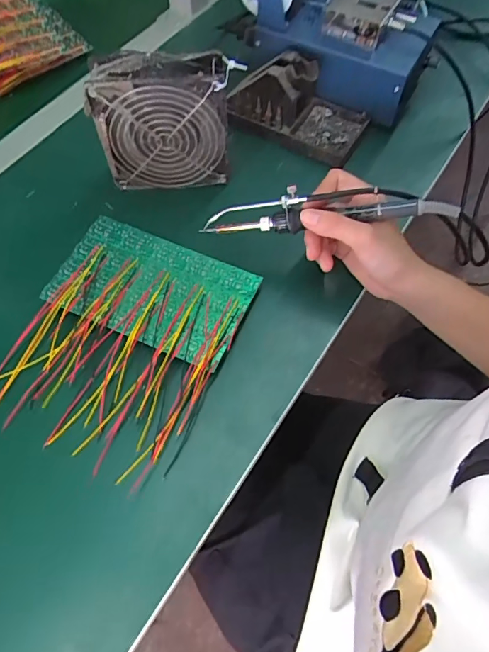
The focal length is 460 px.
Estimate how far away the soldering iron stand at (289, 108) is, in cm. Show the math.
Edge pixels: (242, 79), (364, 132)
True span across the line of sight ≈ 14.4 cm
Apparent span = √((364 − 242)² + (132 − 79)²) = 133 px
Distance = focal length × true span ÷ apparent span = 460 × 14.4 ÷ 133 = 49.8 cm
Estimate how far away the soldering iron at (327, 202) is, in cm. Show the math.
Edge pixels: (216, 213), (460, 213)
True span across the line of sight ≈ 20.5 cm
Apparent span = 460 − 216 = 244 px
Distance = focal length × true span ÷ apparent span = 460 × 20.5 ÷ 244 = 38.6 cm
